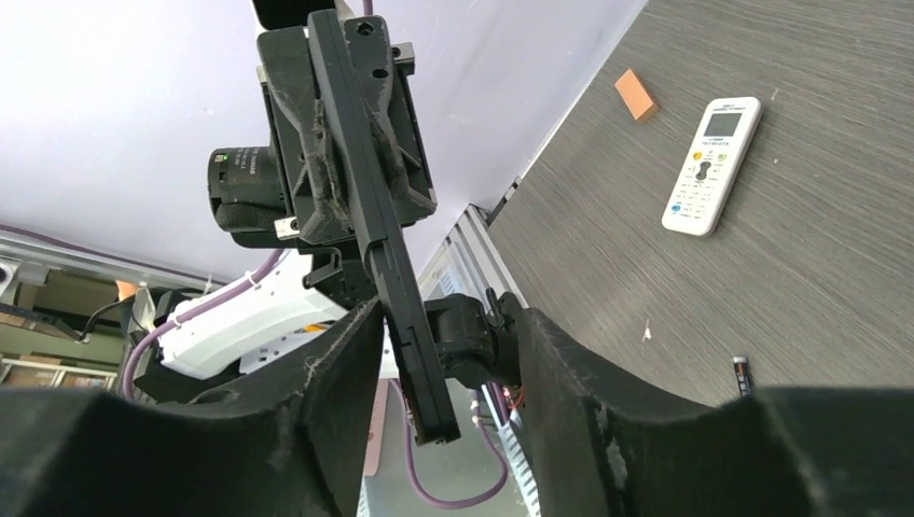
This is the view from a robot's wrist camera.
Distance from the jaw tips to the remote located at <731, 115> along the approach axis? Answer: Approx. 287 millimetres.
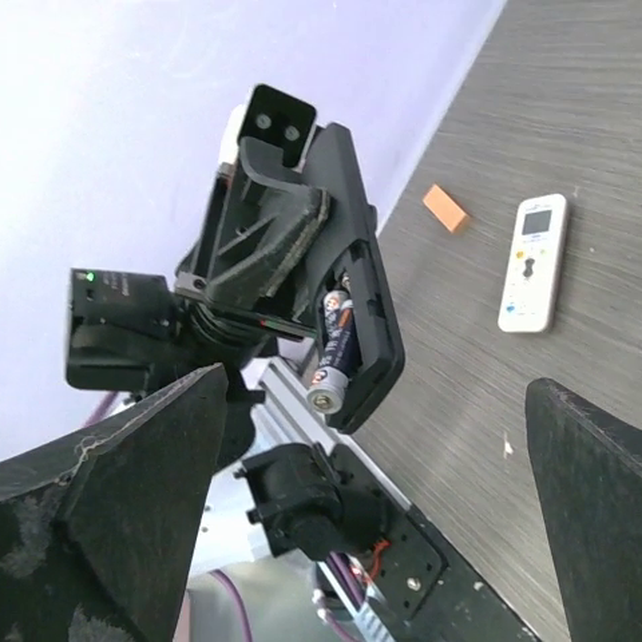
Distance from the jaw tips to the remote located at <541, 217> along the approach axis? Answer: Approx. 330 millimetres.
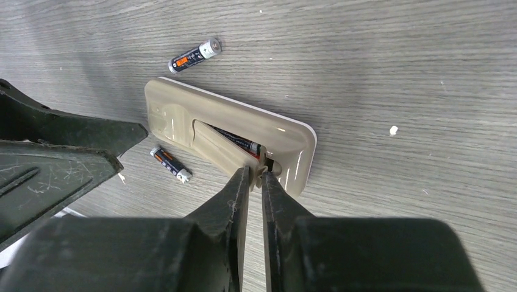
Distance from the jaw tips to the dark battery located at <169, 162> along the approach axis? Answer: Approx. 51 millimetres.
